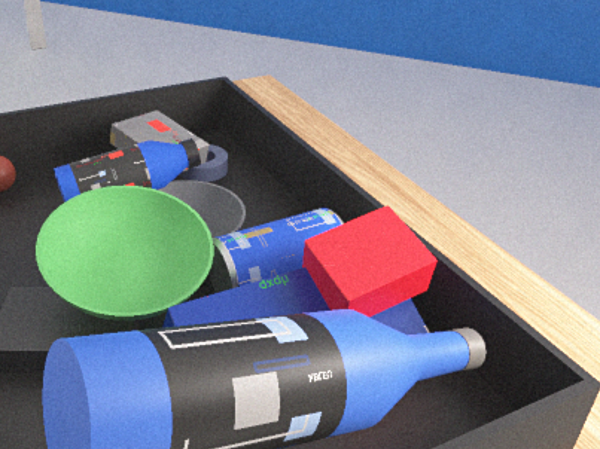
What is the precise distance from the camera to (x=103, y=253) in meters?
0.591

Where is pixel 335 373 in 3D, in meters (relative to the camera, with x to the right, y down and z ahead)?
(0.020, 0.084, 0.378)

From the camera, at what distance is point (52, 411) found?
1.104ft

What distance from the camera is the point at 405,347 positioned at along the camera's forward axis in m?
0.433

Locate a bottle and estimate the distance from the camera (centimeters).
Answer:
(227, 390), 33.5 centimeters

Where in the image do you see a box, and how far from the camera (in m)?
(368, 263), 0.520 m

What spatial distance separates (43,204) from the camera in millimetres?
731

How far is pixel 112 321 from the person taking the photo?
0.544 metres

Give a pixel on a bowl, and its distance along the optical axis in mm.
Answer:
(124, 252), 597 mm

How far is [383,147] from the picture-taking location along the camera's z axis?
2.232m

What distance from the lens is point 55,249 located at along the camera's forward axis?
562 mm

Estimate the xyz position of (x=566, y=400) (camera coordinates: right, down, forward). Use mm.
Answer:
(171, 114, 449)

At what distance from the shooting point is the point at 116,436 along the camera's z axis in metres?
0.298
